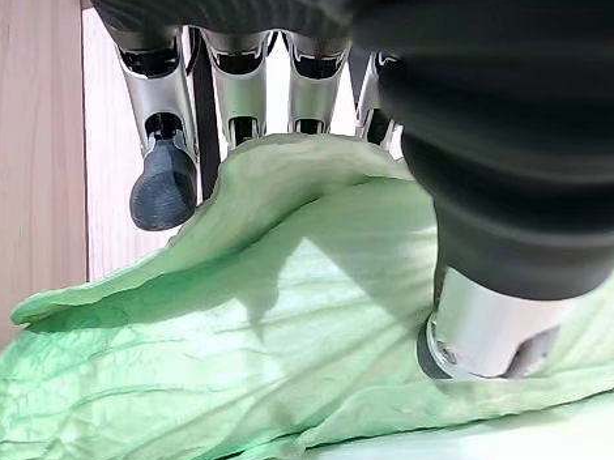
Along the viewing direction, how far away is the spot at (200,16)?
3.1 in.
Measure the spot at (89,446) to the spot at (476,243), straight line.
4.6 in.
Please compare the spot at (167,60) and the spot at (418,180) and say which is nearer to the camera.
The spot at (418,180).
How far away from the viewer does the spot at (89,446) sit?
4.5 in.
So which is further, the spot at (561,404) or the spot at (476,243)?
The spot at (561,404).
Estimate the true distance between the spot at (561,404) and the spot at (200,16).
5.6 in.
